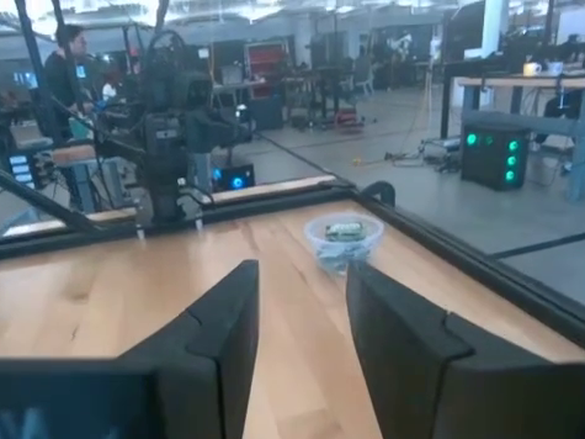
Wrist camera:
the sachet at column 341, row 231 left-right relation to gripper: right
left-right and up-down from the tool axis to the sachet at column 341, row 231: right by 90 millimeters, down by 151 millimeters
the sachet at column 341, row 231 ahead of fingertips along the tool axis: 409 millimeters
